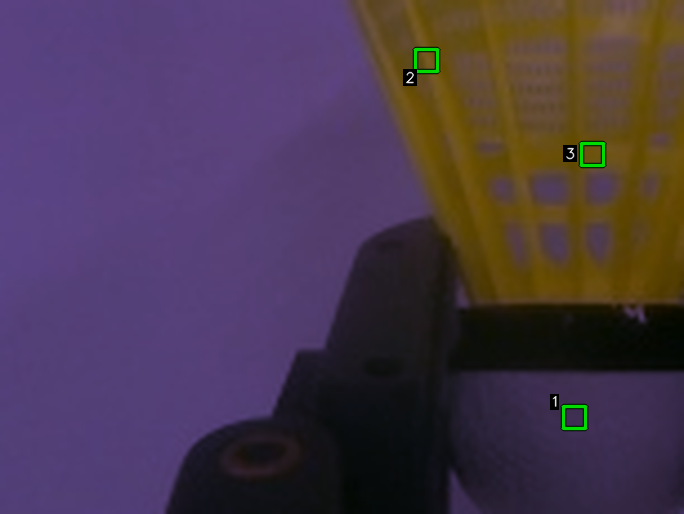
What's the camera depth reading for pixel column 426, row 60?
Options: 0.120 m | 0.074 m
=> 0.074 m
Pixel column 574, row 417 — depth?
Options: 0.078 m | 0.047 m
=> 0.078 m
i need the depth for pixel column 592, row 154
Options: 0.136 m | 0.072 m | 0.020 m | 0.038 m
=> 0.072 m
